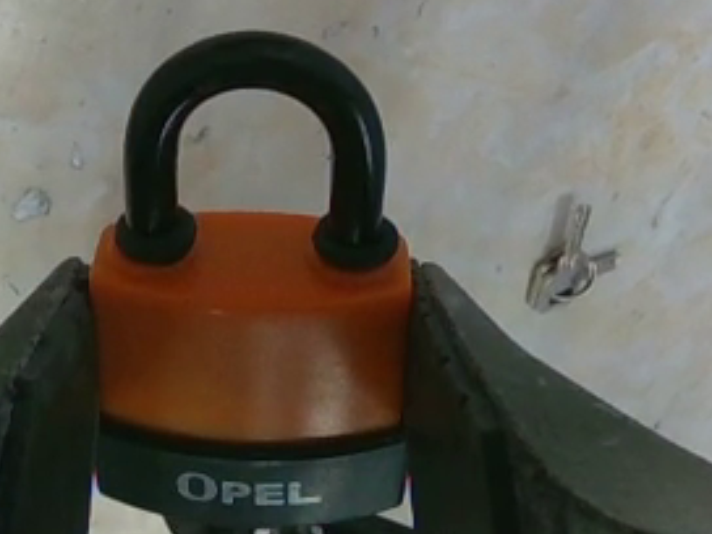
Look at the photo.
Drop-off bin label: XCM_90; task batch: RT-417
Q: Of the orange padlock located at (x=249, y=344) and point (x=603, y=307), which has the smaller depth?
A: The orange padlock located at (x=249, y=344)
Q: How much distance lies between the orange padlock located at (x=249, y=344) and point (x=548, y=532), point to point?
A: 62 millimetres
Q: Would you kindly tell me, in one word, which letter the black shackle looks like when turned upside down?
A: U
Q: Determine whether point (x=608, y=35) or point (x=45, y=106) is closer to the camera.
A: Point (x=45, y=106)
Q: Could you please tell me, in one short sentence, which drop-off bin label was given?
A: The drop-off bin label is XCM_90.
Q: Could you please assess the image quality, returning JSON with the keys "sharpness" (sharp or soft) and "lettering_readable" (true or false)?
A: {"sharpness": "soft", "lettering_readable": true}
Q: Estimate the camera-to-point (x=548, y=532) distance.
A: 74 millimetres
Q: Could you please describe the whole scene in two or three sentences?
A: A dark gripper holds an orange padlock with a black shackle and a dark lower band that reads OPEL. Behind it is a pale, mottled surface with beige and grey tones. A small bunch of silver keys lies on that surface to the right.
